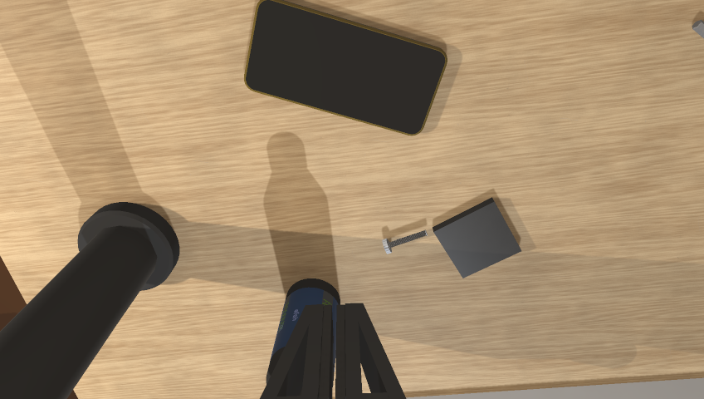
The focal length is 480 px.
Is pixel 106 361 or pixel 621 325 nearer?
pixel 621 325

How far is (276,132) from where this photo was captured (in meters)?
0.409

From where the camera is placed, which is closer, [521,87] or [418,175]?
[521,87]

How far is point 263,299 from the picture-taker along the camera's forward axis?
1.610 feet

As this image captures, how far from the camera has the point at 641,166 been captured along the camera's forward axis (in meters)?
0.412

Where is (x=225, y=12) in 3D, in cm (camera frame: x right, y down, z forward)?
(-9.8, -14.4, 36.8)

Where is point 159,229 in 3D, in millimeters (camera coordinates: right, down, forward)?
(-177, 27, 438)

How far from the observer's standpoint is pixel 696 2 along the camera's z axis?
0.353 meters

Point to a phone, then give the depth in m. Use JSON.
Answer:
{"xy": [342, 66], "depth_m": 0.375}

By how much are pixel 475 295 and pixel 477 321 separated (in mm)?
34

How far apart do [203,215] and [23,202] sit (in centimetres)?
17.1

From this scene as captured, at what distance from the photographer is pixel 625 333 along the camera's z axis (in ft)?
1.623

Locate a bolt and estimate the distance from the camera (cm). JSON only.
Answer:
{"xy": [401, 241], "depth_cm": 44.4}

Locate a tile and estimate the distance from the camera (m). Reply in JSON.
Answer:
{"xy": [476, 238], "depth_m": 0.439}

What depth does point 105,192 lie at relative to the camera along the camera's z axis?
44.1 cm

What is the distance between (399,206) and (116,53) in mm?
270

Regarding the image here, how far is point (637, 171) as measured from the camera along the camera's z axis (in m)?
0.414

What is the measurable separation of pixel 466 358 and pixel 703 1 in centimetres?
38.5

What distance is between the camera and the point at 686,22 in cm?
35.9

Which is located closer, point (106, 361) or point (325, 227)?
point (325, 227)
